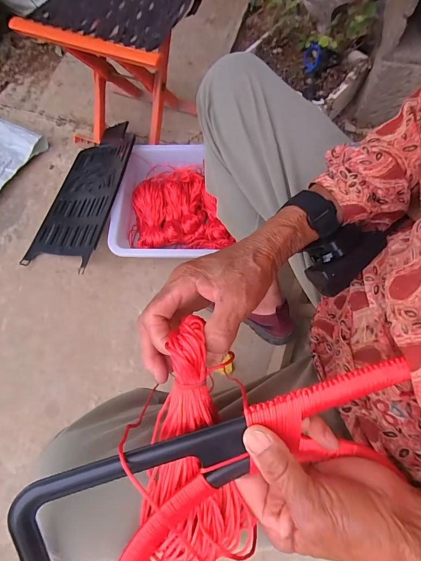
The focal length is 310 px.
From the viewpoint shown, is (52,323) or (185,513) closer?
(185,513)

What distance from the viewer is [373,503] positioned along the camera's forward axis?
19.0 centimetres

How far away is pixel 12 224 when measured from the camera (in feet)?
2.698

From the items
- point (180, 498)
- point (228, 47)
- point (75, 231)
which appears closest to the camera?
point (180, 498)

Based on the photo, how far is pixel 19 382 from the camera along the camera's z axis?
2.239ft

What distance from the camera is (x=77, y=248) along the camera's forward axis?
713 millimetres

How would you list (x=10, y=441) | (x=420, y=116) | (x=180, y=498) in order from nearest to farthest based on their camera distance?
(x=180, y=498) < (x=420, y=116) < (x=10, y=441)

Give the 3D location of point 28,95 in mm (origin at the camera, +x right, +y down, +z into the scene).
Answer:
(-605, -613, 993)

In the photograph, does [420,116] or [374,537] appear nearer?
[374,537]

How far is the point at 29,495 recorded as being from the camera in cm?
19.2

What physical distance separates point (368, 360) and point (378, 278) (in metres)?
0.078

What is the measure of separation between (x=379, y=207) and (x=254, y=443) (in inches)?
9.34

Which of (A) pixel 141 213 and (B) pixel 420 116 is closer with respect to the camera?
(B) pixel 420 116

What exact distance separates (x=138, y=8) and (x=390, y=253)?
0.698 metres

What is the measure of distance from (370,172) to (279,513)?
0.908 feet

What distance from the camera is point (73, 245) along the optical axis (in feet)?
2.404

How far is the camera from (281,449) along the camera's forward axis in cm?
20.5

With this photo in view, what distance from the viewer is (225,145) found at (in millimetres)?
439

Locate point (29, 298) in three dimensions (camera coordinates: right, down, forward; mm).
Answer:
(-441, 43, 735)

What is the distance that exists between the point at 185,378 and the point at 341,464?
0.127m

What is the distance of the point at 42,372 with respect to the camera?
2.291 feet

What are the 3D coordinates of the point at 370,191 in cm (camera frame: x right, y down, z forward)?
(14.3, -8.0, 28.2)

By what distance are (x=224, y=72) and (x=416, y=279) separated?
0.354m
